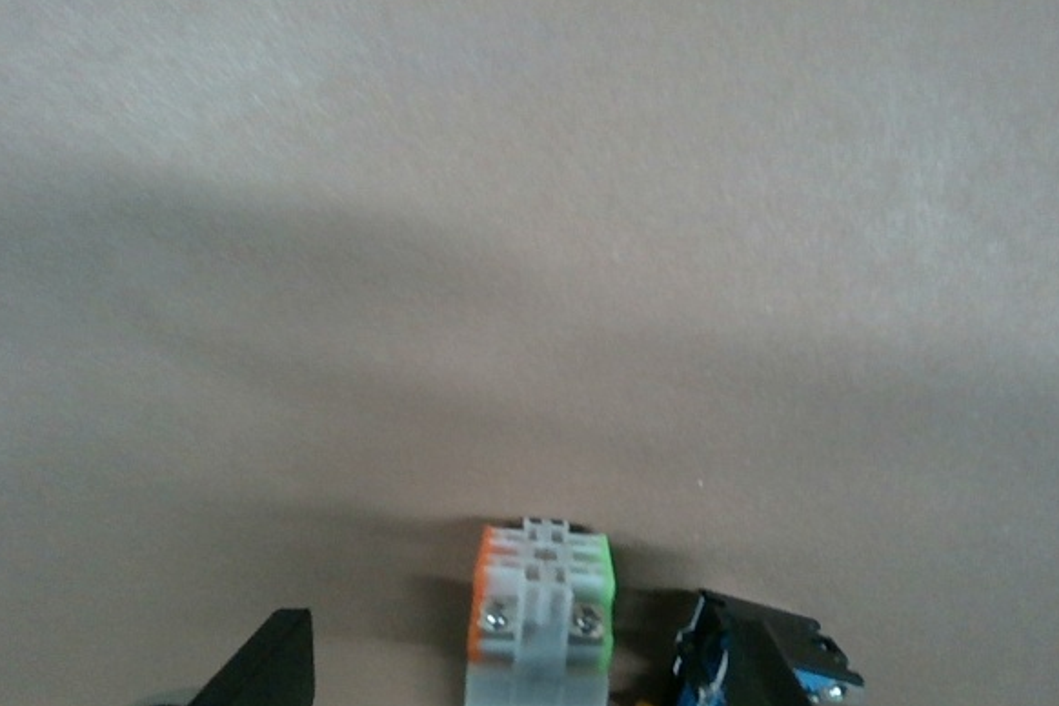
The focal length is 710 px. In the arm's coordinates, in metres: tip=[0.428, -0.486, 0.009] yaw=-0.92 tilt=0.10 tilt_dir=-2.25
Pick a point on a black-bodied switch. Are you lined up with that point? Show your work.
Black-bodied switch: at (708, 650)
Spot straight below the gripper: (521, 658)
Offset right in the image ≈ 0.044 m
Offset up in the image ≈ 0.002 m
Image right, in the arm's axes = (cos(yaw), sin(yaw)) = (cos(-0.92), sin(-0.92)) = (0.606, -0.796)
Image up, in the arm's axes = (-sin(yaw), cos(yaw)) = (0.796, 0.606)
Move = offset right × image right + offset up × image up = 0.044 × (0.606, -0.796) + 0.002 × (0.796, 0.606) = (0.028, -0.034) m
Goal = tip + move = (0.428, -0.486) + (0.028, -0.034) = (0.456, -0.520) m
Length of the move = √(0.028² + (-0.034)²) = 0.044 m
Lined up (within 0.02 m)? 0.044 ≥ 0.02, so no
